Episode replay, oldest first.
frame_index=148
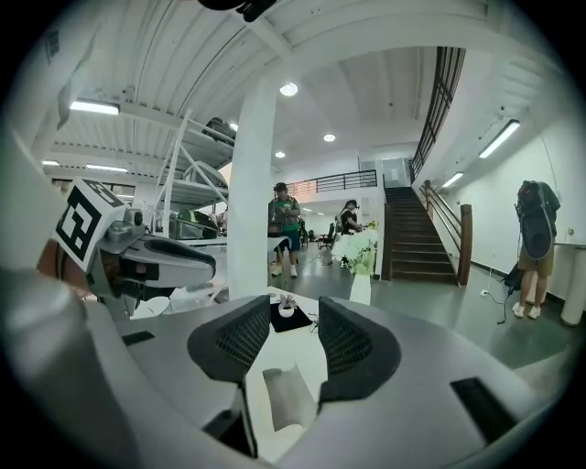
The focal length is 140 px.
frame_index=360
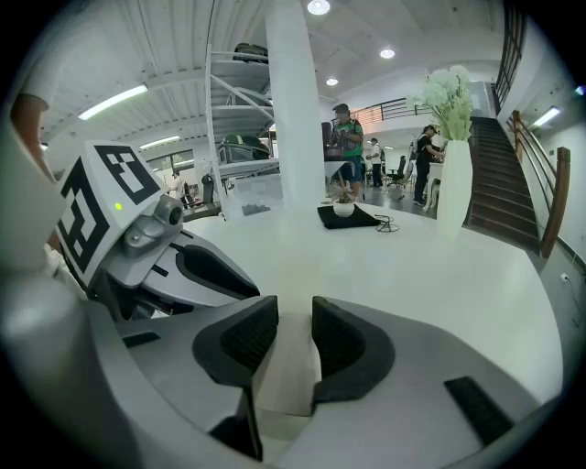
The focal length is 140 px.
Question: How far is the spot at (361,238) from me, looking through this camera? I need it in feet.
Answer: 0.9

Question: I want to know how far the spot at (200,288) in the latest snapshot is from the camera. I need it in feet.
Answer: 0.3

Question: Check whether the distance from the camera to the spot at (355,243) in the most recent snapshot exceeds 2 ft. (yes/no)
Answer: No

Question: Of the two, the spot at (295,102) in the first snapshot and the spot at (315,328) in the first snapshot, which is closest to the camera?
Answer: spot at (315,328) in the first snapshot

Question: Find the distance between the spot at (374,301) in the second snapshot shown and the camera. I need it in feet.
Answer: 0.4

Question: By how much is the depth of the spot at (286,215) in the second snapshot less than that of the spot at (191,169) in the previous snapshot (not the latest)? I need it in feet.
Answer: 1.5

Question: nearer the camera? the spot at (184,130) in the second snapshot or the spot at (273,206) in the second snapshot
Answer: spot at (273,206) in the second snapshot

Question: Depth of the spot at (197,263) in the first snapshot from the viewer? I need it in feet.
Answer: 0.4

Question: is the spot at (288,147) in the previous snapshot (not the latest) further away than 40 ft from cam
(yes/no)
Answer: No

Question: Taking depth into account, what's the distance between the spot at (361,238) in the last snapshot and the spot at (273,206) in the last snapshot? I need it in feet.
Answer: 3.2

